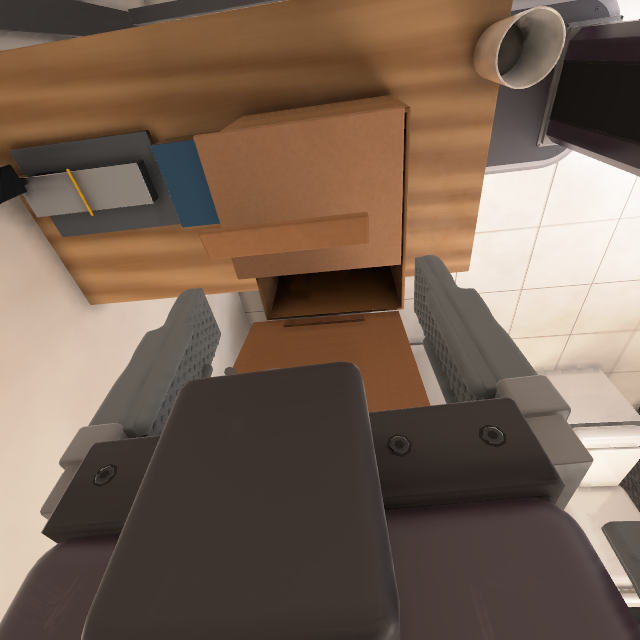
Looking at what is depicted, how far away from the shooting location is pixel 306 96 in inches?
18.24

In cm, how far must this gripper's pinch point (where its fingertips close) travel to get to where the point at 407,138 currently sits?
29.6

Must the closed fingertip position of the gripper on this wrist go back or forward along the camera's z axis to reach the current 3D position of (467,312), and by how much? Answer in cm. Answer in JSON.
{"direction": "back", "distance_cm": 4.8}

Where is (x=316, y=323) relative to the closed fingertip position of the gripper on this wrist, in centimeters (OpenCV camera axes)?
(-0.1, 1.5, 33.7)

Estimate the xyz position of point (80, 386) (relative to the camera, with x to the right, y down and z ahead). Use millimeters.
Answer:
(-463, 128, 654)

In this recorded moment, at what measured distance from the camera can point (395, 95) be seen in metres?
0.459

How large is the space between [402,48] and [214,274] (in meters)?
0.452

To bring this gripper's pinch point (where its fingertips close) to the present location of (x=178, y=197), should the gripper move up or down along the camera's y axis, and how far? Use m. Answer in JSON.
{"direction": "up", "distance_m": 0.159}

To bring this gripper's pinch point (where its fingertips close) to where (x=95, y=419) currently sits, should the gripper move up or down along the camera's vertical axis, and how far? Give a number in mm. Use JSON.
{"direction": "down", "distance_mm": 39}

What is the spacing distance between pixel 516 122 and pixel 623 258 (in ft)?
3.088

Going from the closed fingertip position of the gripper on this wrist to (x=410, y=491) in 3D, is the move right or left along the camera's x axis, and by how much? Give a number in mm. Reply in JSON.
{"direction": "right", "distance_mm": 20}

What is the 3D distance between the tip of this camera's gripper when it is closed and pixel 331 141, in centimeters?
27.2

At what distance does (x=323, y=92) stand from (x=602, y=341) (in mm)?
1945

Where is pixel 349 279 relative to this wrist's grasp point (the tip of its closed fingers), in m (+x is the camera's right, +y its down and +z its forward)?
(0.055, -0.060, 0.426)

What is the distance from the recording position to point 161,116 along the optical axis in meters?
0.483

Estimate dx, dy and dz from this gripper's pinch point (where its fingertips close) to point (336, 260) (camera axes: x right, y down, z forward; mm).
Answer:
(26, -68, 290)

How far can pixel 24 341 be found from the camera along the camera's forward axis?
1.808 feet

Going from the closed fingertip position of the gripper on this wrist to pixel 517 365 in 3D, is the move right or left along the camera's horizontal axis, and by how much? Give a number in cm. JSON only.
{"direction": "right", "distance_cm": 5.6}

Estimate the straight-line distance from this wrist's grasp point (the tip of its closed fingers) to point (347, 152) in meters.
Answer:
0.273

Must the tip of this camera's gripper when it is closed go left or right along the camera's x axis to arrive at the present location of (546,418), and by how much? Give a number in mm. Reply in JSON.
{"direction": "right", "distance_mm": 56}
